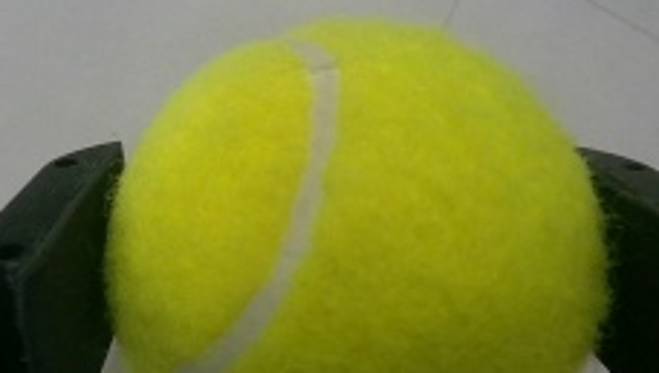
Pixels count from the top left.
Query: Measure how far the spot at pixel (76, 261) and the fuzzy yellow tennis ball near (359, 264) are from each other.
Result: 4.2 centimetres.
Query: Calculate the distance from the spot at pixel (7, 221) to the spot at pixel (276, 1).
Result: 8.1 centimetres.
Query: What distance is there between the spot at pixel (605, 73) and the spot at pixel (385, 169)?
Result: 10.5 centimetres.
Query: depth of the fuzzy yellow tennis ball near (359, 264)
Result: 6.0 centimetres.
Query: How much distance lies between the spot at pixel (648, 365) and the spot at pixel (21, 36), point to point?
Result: 12.7 centimetres.
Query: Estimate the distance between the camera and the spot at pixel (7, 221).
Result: 7.9 centimetres.
